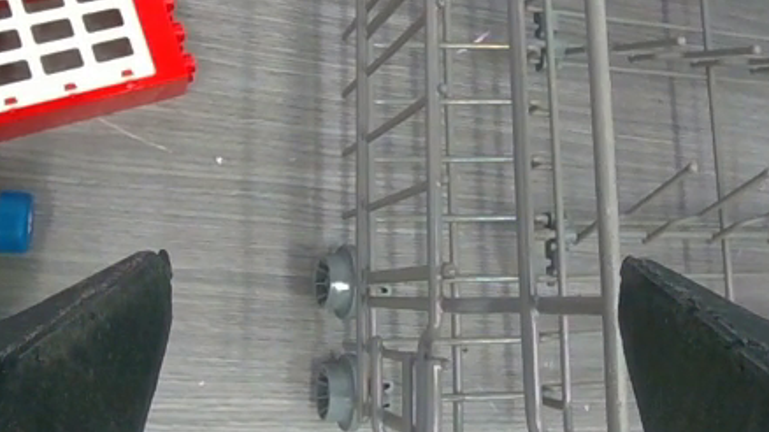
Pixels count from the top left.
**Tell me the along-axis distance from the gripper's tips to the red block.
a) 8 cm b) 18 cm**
b) 18 cm

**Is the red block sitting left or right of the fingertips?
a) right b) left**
b) left

